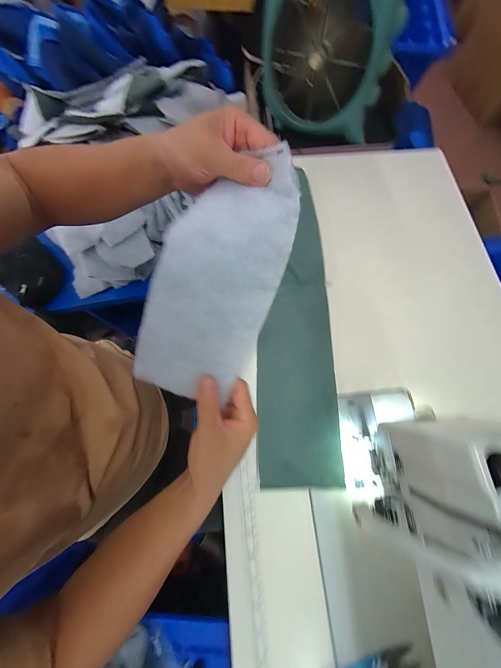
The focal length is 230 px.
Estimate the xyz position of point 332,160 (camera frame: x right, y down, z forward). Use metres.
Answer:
(0.176, -0.374, 0.487)

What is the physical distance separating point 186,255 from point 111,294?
1.826 feet

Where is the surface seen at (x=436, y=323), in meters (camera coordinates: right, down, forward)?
(0.366, -0.020, 0.444)

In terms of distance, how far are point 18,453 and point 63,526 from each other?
113 mm

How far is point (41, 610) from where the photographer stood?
237 millimetres

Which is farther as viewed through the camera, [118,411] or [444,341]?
[444,341]

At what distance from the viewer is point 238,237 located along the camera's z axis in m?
0.209

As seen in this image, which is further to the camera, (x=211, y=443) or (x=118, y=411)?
(x=118, y=411)

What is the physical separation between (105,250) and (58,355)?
0.354 m

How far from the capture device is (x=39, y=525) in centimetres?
22.0

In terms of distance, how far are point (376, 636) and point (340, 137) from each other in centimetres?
83.9

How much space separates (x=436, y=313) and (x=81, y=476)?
0.636m

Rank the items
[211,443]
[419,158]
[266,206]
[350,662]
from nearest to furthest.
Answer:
[266,206]
[211,443]
[350,662]
[419,158]

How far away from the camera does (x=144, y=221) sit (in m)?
0.571

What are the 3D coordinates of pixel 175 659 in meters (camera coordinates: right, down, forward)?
(-0.150, 0.651, 0.450)

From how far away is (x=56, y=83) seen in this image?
0.601 meters

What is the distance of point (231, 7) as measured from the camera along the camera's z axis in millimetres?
730

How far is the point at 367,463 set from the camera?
0.320m

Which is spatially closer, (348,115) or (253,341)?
(253,341)

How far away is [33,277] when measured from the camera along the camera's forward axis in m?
0.619

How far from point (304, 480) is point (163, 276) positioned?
12.06 inches

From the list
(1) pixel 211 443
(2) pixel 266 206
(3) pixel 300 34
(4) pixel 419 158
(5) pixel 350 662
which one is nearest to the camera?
(2) pixel 266 206

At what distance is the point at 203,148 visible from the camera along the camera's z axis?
8.57 inches
